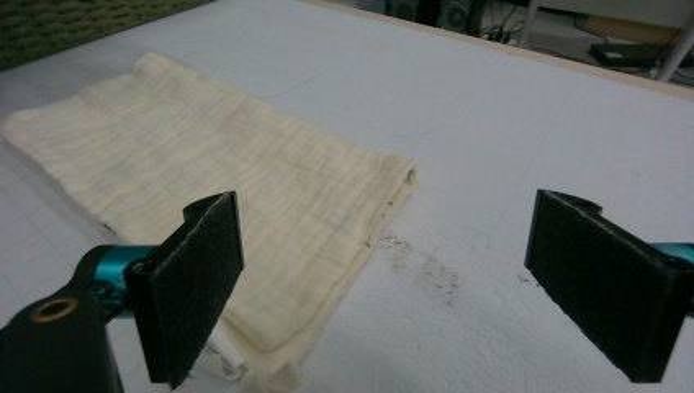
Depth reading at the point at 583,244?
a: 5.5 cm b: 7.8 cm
b
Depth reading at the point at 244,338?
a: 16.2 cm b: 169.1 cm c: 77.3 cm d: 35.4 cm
a
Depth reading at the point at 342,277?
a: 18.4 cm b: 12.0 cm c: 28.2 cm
a
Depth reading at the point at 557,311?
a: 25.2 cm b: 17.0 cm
b
